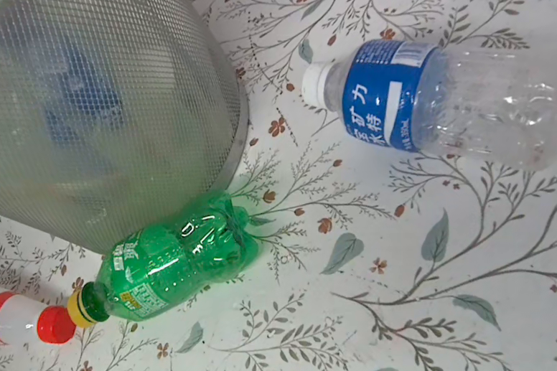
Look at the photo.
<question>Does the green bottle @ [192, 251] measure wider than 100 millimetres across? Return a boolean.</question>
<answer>false</answer>
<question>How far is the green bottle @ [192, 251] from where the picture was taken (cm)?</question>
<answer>Roughly 34.0 centimetres from the viewpoint.</answer>
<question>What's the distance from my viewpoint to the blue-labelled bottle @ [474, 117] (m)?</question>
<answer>0.316 metres or so.</answer>
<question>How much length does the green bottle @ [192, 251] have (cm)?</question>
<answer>Best guess, 16.2 centimetres.</answer>
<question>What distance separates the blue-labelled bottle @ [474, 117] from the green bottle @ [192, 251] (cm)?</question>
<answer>My estimate is 20.6 centimetres.</answer>
